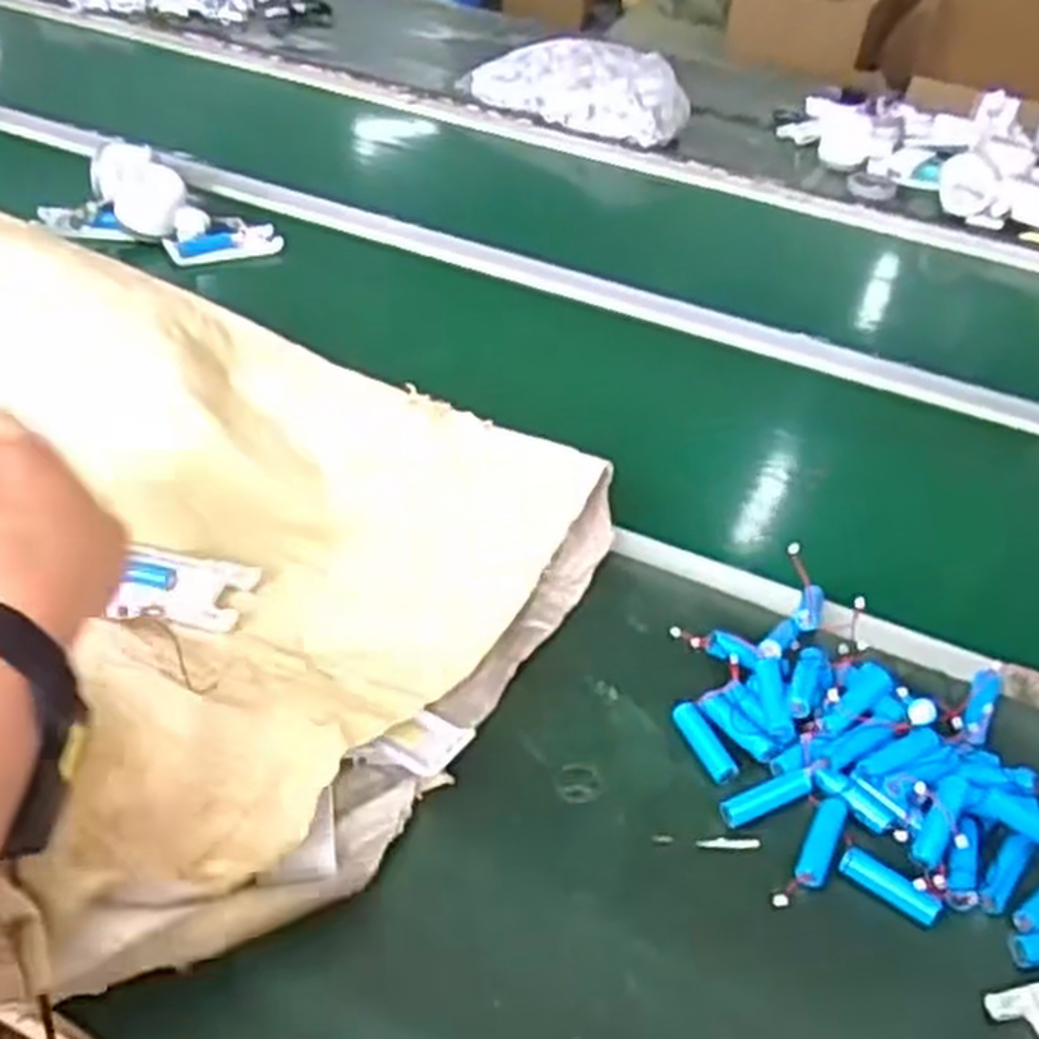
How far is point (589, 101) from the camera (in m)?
1.337
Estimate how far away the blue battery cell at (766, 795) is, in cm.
59.2
